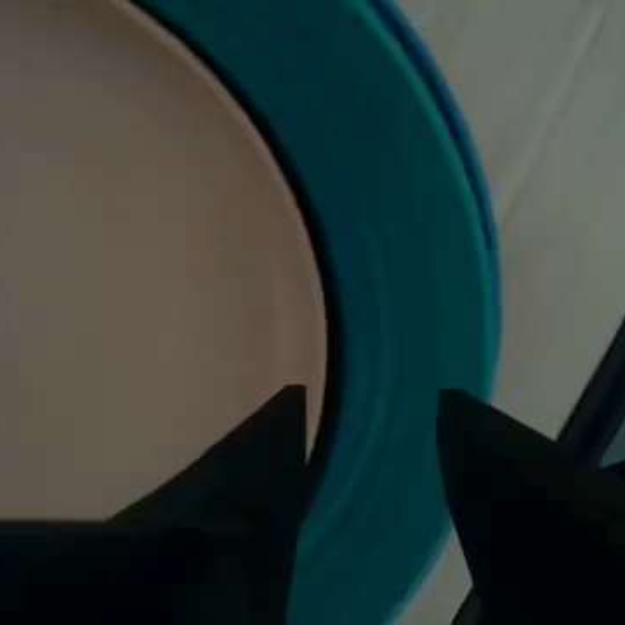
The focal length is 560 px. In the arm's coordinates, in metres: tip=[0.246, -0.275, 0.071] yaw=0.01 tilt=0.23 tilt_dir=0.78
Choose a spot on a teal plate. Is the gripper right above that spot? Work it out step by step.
Teal plate: pixel (318, 63)
Where the gripper would land: (339, 359)
Error right in the picture ≈ -0.005 m
Error up in the picture ≈ 0.074 m
Picture right, in the arm's axes = (cos(yaw), sin(yaw)) = (cos(0.01), sin(0.01)) = (1.000, 0.010)
Picture up, in the arm's axes = (-sin(yaw), cos(yaw)) = (-0.010, 1.000)
Move = error right × picture right + error up × picture up = -0.005 × (1.000, 0.010) + 0.074 × (-0.010, 1.000) = (-0.006, 0.074) m
Target = tip + move = (0.246, -0.275) + (-0.006, 0.074) = (0.240, -0.201) m
Distance to move = √((-0.006)² + 0.074²) = 0.074 m
Lined up (within 0.02 m)? 0.074 ≥ 0.02, so no
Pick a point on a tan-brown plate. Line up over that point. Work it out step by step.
Tan-brown plate: pixel (49, 302)
Where the gripper would land: (339, 359)
Error right in the picture ≈ -0.082 m
Error up in the picture ≈ 0.013 m
Picture right, in the arm's axes = (cos(yaw), sin(yaw)) = (cos(0.01), sin(0.01)) = (1.000, 0.010)
Picture up, in the arm's axes = (-sin(yaw), cos(yaw)) = (-0.010, 1.000)
Move = error right × picture right + error up × picture up = -0.082 × (1.000, 0.010) + 0.013 × (-0.010, 1.000) = (-0.082, 0.012) m
Target = tip + move = (0.246, -0.275) + (-0.082, 0.012) = (0.164, -0.263) m
Distance to move = √((-0.082)² + 0.012²) = 0.083 m
Lined up before the move (within 0.02 m)? 0.083 ≥ 0.02, so no
